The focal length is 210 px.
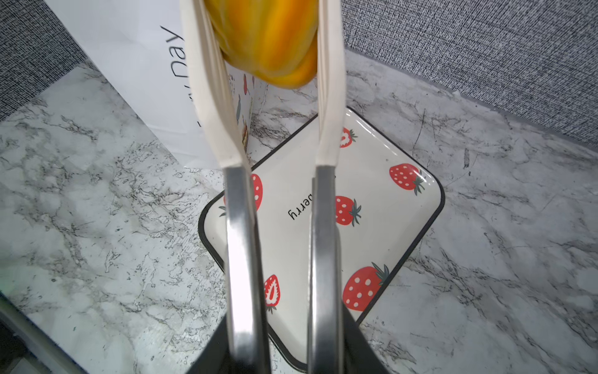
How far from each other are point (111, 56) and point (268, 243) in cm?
27.6

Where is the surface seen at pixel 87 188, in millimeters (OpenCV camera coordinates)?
(-347, 15, 358)

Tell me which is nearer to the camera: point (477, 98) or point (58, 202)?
point (58, 202)

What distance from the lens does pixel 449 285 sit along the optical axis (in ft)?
1.035

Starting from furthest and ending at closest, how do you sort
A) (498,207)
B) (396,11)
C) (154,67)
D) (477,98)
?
1. (477,98)
2. (396,11)
3. (498,207)
4. (154,67)

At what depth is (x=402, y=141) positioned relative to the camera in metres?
0.415

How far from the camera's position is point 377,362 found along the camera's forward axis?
0.059m

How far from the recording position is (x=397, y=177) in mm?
379

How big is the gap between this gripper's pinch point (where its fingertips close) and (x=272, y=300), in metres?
0.233

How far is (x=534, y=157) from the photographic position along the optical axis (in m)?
0.408

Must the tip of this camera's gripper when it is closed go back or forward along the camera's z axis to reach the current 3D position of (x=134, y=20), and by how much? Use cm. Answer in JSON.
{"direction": "forward", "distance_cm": 7.4}

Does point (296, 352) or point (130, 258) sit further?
point (130, 258)

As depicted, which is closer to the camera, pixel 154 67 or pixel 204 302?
pixel 154 67

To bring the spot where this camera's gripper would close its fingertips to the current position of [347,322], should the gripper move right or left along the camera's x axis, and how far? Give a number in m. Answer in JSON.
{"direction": "right", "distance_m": 0.020}

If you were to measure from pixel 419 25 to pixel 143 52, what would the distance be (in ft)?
1.720

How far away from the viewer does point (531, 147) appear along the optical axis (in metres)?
0.417

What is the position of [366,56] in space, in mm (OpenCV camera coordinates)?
(194, -292, 531)

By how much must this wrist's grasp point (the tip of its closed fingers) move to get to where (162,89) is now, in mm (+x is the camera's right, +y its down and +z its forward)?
(-135, -141, 129)

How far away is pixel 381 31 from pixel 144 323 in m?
0.686

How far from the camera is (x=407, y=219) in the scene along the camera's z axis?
35.0 centimetres

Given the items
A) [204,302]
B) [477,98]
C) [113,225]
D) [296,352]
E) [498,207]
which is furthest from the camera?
[477,98]

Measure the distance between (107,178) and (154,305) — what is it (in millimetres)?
224

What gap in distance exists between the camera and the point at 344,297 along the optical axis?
303 mm

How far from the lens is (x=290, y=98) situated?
0.449 meters

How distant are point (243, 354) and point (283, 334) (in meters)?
0.272

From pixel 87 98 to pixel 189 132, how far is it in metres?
0.341

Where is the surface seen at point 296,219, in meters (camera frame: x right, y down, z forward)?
(0.010, 0.061, 0.344)
